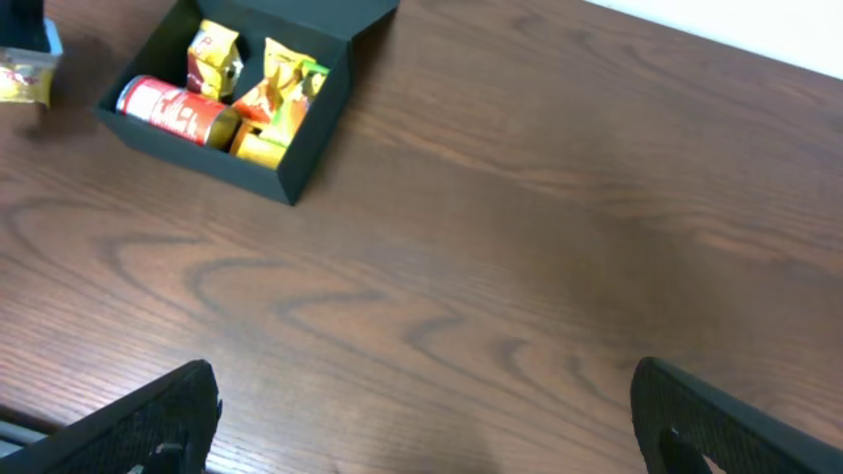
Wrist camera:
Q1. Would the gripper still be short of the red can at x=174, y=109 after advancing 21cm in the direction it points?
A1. Yes

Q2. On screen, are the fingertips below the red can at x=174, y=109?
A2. Yes.

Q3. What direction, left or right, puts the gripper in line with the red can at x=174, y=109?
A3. It's left for the red can at x=174, y=109.

